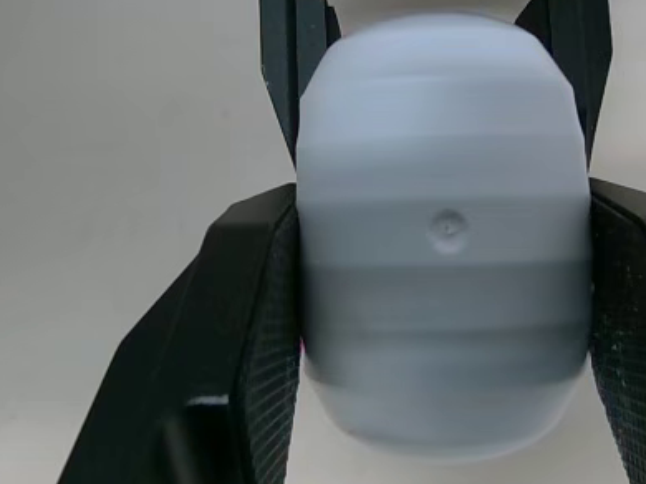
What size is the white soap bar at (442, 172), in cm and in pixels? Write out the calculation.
Physical span ~ 6.2 cm
Endpoints: (436, 14), (453, 457)
Span in the image = sqrt((453 - 436)**2 + (457 - 14)**2) = 443 px
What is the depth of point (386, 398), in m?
0.086
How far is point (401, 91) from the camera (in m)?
0.085
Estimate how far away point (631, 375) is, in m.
0.076
